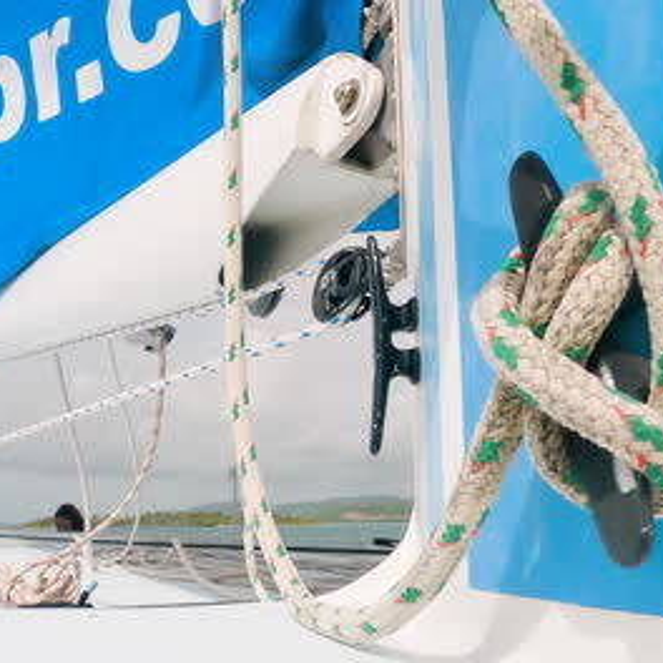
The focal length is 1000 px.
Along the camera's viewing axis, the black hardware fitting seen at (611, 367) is 456 millimeters out.
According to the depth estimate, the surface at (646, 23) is 498 millimeters from the camera.
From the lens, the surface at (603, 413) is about 420 millimeters away.
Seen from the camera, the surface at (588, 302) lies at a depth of 443 millimeters.
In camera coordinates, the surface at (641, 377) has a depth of 446 millimeters.
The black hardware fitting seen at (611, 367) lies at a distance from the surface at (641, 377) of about 15 millimeters.
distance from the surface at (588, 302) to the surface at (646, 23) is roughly 157 millimeters
